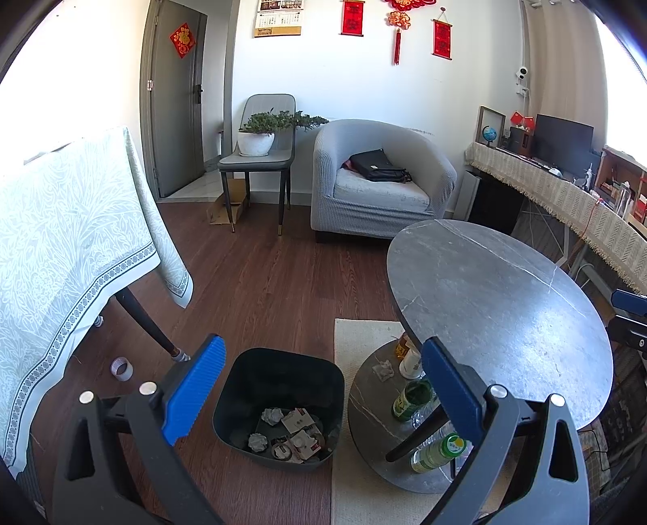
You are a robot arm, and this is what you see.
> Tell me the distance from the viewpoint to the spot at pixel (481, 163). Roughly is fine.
About 4 feet
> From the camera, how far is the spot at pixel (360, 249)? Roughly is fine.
About 4 feet
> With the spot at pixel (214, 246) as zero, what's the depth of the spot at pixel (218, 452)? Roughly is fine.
About -3 feet
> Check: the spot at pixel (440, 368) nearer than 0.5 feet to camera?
Yes
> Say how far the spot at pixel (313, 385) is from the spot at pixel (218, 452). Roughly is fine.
About 1 foot
